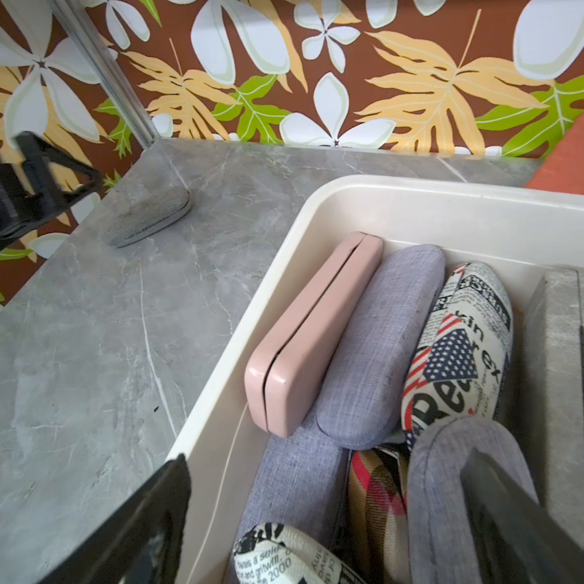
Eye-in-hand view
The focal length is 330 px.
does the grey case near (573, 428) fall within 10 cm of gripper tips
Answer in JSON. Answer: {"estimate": false}
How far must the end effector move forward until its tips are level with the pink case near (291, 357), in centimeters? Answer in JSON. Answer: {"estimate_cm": 8.7}
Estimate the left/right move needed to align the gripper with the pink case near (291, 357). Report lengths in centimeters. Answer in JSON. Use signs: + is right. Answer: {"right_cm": -1.6}
